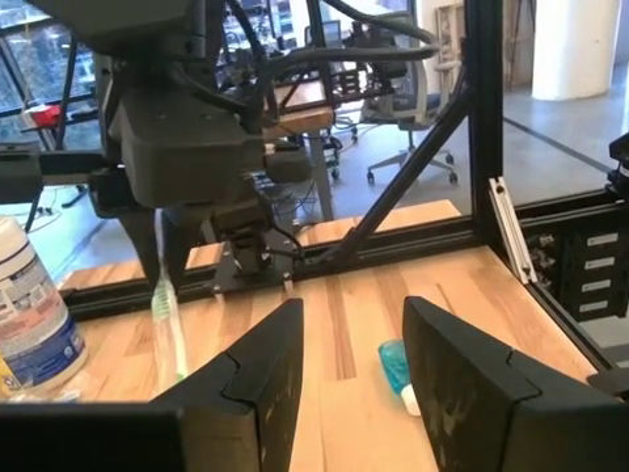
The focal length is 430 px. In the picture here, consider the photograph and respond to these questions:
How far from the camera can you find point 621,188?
25.24 inches

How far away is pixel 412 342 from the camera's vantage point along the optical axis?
0.318 ft

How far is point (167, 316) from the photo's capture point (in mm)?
264

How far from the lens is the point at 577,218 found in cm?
62.6

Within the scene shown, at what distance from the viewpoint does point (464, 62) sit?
0.535m

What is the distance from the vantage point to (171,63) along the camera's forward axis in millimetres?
207

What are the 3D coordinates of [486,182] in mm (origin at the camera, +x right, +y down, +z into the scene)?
(244, -75, 597)

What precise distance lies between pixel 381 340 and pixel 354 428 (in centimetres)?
12.4

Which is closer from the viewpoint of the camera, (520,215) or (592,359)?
(592,359)

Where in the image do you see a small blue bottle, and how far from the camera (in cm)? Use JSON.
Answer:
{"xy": [395, 367], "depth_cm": 43.6}

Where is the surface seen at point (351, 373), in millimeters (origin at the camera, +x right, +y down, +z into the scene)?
(41, 151, 467)

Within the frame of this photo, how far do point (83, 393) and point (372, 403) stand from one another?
0.357 metres

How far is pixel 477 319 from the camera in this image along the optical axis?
503mm

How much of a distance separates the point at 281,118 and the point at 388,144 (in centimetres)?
218.4

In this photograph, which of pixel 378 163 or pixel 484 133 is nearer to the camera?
pixel 484 133

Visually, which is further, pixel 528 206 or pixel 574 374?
pixel 528 206

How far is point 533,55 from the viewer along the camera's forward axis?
4353mm

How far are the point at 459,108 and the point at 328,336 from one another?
0.340 meters
